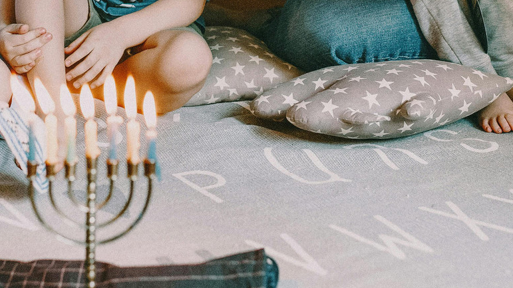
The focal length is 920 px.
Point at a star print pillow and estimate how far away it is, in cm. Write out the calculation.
Pixel: (380, 97)
Opposite edges: (251, 108), (512, 84)
Apparent span = √((512 - 251)² + (108 - 84)²) = 262 px
Actual span ≈ 40.2 cm
Depth = focal length × actual span / apparent span = 920 × 40.2 / 262 = 141.2 cm
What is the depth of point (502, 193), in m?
1.272
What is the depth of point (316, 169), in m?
1.331
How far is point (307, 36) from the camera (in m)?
1.591
